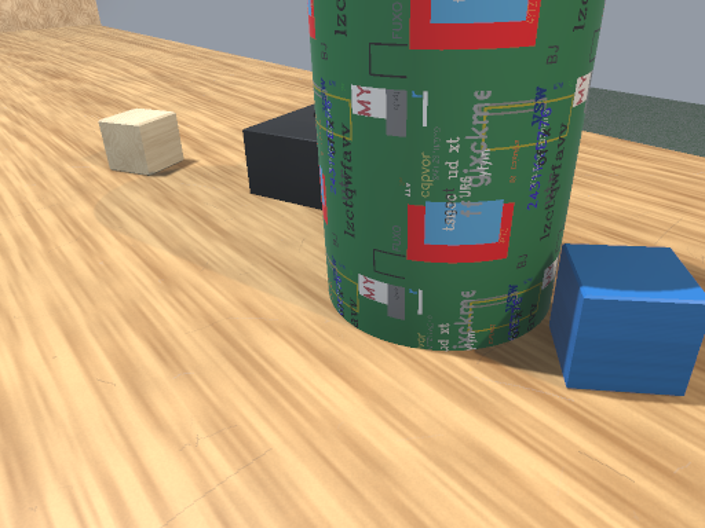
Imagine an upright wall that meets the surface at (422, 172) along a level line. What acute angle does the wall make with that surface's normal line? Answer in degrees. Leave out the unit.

89

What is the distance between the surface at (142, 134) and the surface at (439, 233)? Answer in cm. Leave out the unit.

26

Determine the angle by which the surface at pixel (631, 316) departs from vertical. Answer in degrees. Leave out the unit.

0

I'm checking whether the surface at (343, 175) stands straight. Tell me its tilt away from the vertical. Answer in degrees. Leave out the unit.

1

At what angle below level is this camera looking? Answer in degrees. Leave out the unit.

29

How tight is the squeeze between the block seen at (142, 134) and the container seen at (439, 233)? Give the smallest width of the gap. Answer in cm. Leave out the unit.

18

